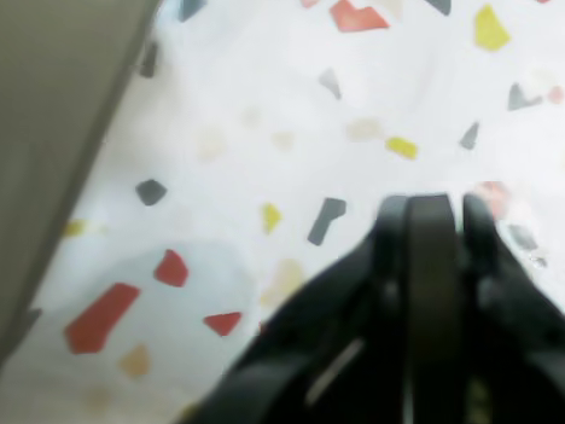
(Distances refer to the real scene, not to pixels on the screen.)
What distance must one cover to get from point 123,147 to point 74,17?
3.9 cm

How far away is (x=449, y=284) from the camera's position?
0.314ft

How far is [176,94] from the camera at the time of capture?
0.18 meters

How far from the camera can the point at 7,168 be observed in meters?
0.19

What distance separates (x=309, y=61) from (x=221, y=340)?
8.1 centimetres

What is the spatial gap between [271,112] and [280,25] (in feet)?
0.08

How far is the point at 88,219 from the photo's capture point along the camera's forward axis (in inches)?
6.97

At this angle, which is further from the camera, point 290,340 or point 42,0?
point 42,0

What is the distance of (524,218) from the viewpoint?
0.19 m

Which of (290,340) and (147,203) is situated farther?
(147,203)

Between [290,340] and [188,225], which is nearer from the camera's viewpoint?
[290,340]

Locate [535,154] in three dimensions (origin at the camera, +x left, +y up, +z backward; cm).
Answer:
(-7.8, 1.8, -19.4)

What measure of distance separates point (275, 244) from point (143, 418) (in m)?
0.06

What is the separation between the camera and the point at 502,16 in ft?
0.64

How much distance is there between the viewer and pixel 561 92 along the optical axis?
0.19 metres

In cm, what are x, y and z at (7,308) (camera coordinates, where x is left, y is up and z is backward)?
(6.9, -2.6, -18.8)

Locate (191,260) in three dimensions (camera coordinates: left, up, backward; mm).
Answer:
(23, -13, -184)

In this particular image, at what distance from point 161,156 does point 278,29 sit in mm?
46

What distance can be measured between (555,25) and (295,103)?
3.32 inches

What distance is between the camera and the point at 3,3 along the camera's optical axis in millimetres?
190

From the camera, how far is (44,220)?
0.19m
